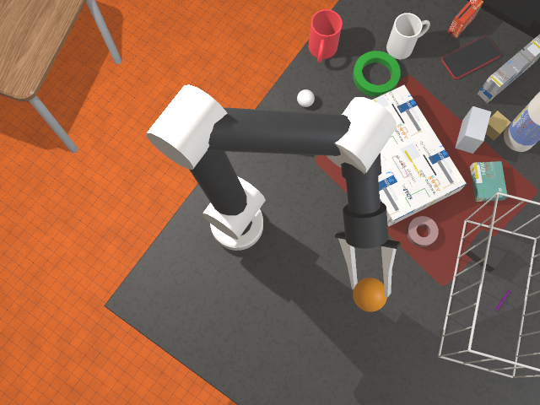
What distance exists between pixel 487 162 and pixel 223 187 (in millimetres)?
689

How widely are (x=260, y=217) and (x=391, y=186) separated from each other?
1.020 ft

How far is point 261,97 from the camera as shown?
2304 mm

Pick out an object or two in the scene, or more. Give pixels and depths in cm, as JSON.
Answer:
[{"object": "box", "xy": [473, 130], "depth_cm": 145.1}, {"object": "ball", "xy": [305, 98], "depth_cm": 151.8}, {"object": "mug", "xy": [407, 28], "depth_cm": 156.8}, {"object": "phone", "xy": [471, 57], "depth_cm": 158.8}]

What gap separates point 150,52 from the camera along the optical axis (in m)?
2.356

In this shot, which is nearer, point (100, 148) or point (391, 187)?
point (391, 187)

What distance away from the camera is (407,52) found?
1.567 m

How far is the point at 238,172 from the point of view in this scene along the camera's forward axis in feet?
4.943

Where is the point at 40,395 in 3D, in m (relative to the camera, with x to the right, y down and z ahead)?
(-0.736, 0.617, 2.002)

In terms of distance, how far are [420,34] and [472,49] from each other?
14.2 centimetres

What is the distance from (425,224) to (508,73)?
1.355ft

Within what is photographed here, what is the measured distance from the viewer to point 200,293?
1423mm

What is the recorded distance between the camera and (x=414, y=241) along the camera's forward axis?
143.9cm

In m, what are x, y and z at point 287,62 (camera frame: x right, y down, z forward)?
(0.065, -0.527, 2.346)

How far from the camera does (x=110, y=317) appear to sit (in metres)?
2.073

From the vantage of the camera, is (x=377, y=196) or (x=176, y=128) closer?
(x=176, y=128)

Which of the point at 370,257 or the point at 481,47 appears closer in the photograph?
the point at 370,257

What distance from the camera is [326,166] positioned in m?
1.511
